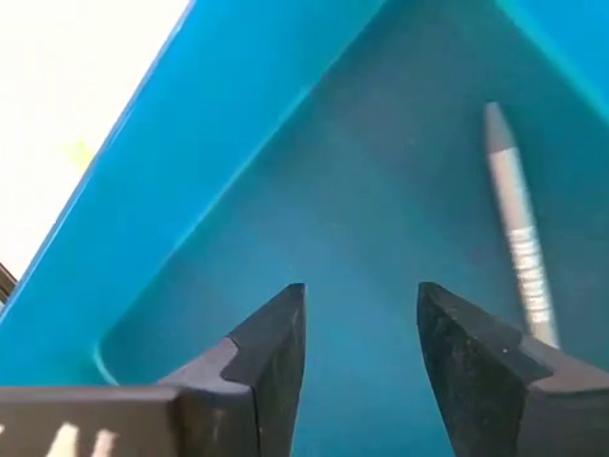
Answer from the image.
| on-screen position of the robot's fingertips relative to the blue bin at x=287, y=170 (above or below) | below |
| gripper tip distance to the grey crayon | 0.062 m |
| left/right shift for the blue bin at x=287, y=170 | 0.026 m to the left |
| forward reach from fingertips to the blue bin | 0.051 m |
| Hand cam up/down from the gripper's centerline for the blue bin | up |
